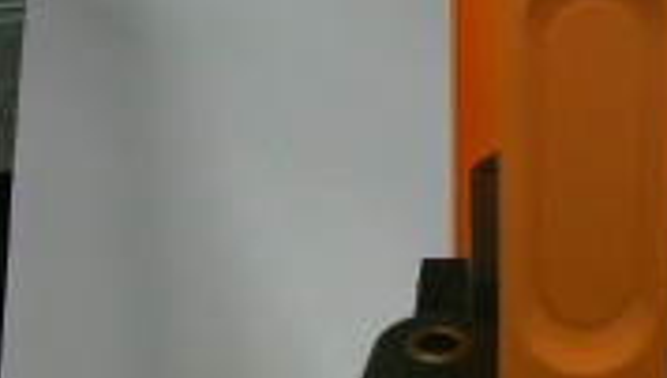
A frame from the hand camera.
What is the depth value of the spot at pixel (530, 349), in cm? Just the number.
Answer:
6.0
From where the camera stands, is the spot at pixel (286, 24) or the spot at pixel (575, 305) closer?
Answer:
spot at pixel (575, 305)
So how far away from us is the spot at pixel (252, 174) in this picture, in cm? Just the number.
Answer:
24.6
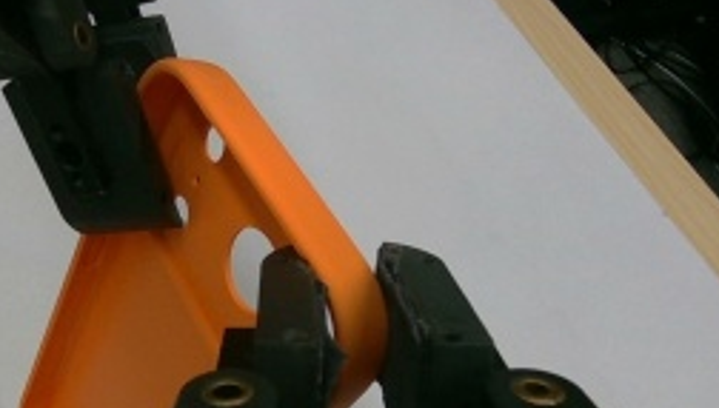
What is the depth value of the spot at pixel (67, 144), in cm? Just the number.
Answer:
10.2
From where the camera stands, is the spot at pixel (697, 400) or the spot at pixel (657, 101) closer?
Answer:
spot at pixel (697, 400)
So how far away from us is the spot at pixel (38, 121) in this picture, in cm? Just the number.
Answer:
10.0
